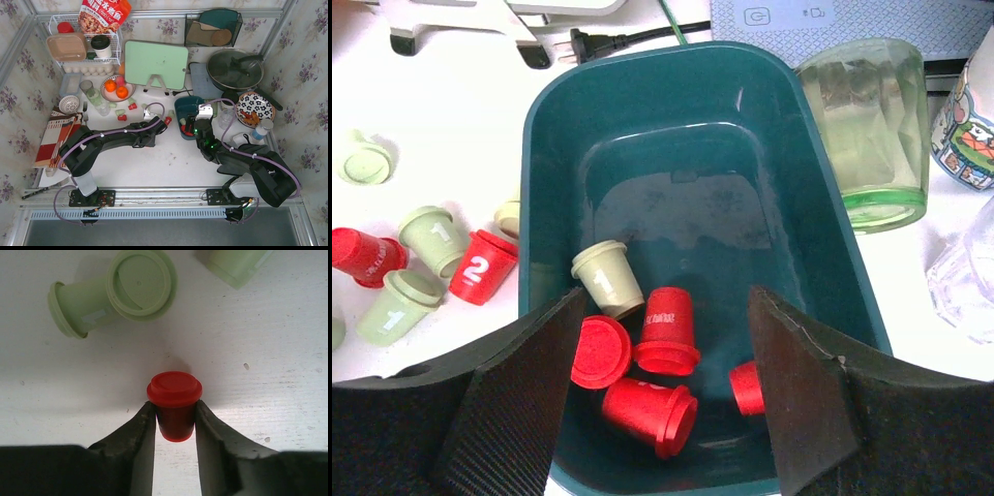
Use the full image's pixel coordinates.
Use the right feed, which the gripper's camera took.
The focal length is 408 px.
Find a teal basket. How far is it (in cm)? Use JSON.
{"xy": [828, 258], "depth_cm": 21.4}
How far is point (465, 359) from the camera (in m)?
0.083
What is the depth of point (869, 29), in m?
0.267
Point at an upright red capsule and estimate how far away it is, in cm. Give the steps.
Location: (667, 328)
Edges: (665, 374), (673, 287)
Size in pixels = √((673 − 665)² + (374 − 287)²) = 87 px
Real size ≈ 4.8 cm
Distance = focal length × real size ÷ size in pixels = 408 × 4.8 ÷ 87 = 22.5 cm
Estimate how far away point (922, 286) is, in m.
0.247
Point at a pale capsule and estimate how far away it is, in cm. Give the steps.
Location: (606, 279)
Edges: (590, 247), (629, 312)
Size in pixels = √((629 − 590)² + (312 − 247)²) = 76 px
Real size ≈ 4.3 cm
Distance = focal length × real size ÷ size in pixels = 408 × 4.3 ÷ 76 = 23.1 cm
